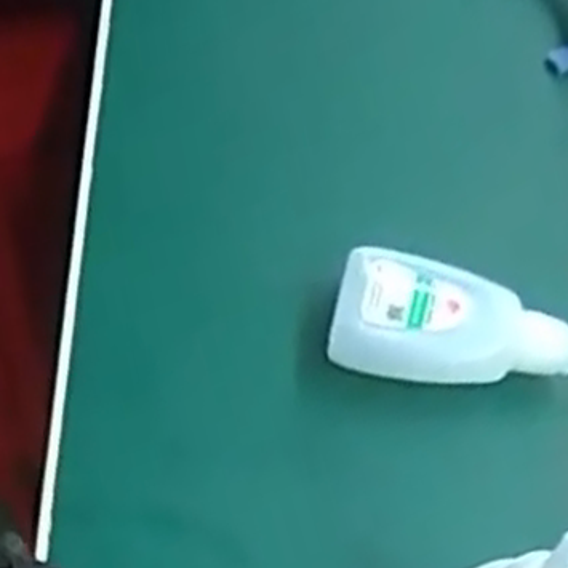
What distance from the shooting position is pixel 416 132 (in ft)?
1.53

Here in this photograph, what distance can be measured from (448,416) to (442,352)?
0.02m

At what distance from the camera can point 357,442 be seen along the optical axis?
34.1cm

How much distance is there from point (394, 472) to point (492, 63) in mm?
182

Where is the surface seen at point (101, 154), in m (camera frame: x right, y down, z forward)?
(-0.057, -0.040, 0.378)

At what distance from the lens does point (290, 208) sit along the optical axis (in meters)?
0.47

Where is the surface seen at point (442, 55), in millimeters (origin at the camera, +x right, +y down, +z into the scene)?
(57, -82, 455)

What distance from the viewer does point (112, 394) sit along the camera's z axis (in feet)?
1.14

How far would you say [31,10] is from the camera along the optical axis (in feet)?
2.46

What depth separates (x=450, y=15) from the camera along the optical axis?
0.45 metres

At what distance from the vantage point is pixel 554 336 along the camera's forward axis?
33.6 centimetres

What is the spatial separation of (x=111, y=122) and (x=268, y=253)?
9.2cm

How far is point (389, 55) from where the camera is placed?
45.8 centimetres

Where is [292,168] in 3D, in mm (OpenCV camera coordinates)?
(3, -43, 464)

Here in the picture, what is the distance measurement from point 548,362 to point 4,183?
51.5cm

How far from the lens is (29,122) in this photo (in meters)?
0.75

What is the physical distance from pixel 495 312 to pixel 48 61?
1.546 ft
